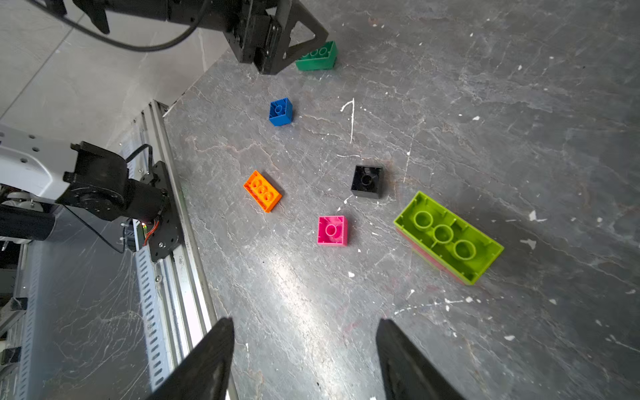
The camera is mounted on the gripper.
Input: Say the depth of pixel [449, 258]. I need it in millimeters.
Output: 163 millimeters
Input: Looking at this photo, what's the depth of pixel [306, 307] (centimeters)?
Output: 27.2 centimeters
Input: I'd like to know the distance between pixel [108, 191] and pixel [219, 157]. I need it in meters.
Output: 0.167 meters
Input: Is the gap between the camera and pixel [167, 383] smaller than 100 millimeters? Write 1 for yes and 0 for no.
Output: 1
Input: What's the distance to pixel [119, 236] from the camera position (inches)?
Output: 18.2 inches
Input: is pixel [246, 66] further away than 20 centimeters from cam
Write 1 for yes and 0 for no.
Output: 1
